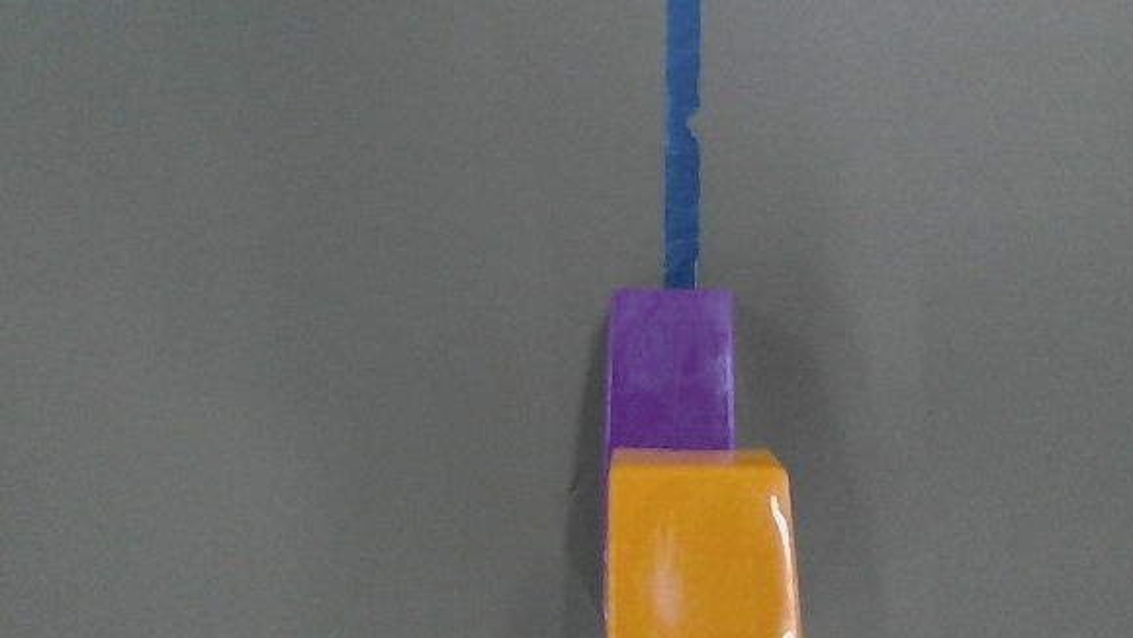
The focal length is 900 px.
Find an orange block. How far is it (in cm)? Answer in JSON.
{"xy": [701, 601], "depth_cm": 15.4}
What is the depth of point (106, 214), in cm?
26.2
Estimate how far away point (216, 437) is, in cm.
25.4
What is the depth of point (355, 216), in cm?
25.8
